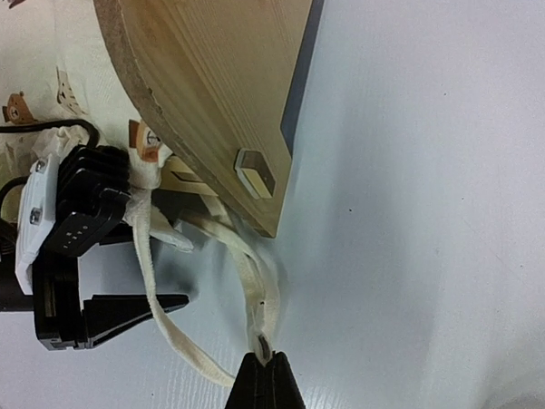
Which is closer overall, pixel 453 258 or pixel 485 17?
pixel 453 258

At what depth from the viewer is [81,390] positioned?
0.209m

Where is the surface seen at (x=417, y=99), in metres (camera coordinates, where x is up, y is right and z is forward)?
(0.088, 0.121, 0.232)

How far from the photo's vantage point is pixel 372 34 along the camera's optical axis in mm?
266

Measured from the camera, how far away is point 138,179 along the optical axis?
123 mm

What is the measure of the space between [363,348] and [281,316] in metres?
0.059

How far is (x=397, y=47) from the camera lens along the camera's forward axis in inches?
10.02

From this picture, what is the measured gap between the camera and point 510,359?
0.151m

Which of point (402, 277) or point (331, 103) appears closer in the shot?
point (402, 277)

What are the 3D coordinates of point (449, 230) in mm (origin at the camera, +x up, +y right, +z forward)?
(-18, 123, 193)

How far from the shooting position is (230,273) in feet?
0.714

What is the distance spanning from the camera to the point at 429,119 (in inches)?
8.81

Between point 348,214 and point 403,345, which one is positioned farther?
point 348,214

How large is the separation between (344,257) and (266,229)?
5.6cm

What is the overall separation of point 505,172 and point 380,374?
17.5 cm

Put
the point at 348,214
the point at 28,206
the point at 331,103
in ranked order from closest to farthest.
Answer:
the point at 28,206 < the point at 348,214 < the point at 331,103

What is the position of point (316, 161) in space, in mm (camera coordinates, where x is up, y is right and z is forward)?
(32, 34, 233)

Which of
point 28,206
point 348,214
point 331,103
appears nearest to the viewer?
point 28,206

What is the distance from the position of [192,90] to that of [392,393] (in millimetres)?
203

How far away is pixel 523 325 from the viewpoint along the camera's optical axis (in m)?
0.156

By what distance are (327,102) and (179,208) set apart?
147 millimetres

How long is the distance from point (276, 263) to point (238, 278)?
0.029 metres

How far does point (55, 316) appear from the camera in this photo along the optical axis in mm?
139
